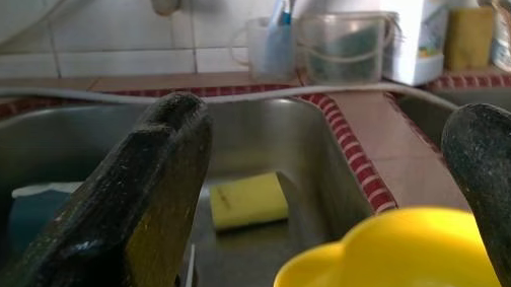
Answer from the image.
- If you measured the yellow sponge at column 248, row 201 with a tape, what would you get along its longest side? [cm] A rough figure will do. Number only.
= 9
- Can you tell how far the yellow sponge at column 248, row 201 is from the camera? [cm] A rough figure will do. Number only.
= 52
